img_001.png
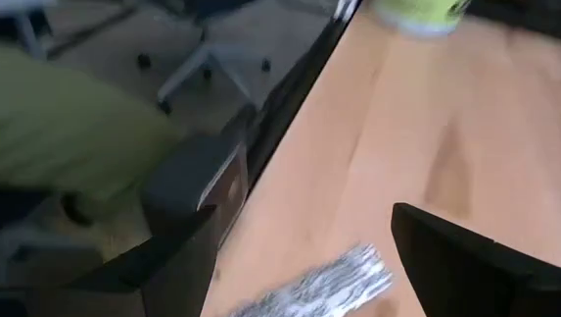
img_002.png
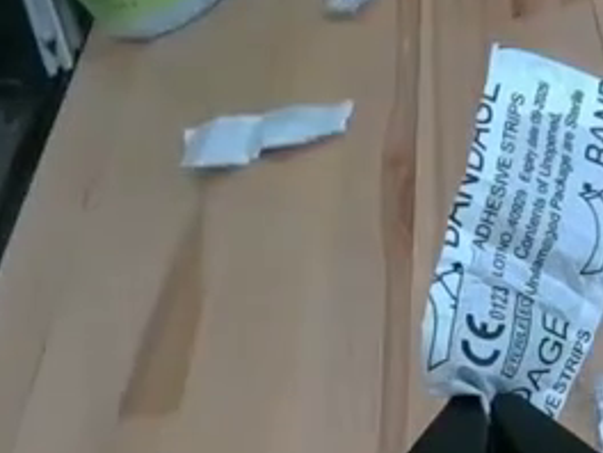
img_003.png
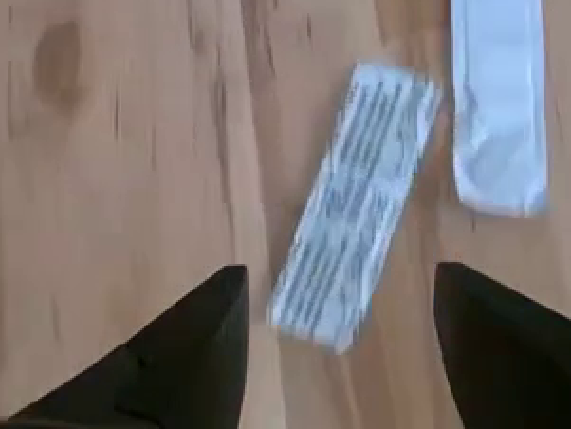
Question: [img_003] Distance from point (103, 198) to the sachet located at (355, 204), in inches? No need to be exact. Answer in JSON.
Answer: {"value_in": 3}

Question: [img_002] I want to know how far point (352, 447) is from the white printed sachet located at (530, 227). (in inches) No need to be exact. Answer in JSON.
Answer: {"value_in": 6}

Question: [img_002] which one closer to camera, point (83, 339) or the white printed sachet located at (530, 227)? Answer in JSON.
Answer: {"value": "white printed sachet located at (530, 227)"}

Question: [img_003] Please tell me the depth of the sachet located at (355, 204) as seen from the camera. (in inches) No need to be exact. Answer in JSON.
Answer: {"value_in": 8}

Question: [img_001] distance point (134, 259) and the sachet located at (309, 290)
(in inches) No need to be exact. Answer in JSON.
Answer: {"value_in": 4}

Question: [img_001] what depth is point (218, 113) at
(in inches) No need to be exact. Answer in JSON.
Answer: {"value_in": 57}

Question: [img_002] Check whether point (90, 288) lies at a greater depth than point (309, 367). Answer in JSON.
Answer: {"value": true}

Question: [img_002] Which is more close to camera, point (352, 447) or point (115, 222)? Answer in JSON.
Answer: {"value": "point (352, 447)"}

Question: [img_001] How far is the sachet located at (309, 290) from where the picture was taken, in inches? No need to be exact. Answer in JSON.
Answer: {"value_in": 6}

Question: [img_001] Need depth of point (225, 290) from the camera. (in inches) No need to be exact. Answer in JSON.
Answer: {"value_in": 6}

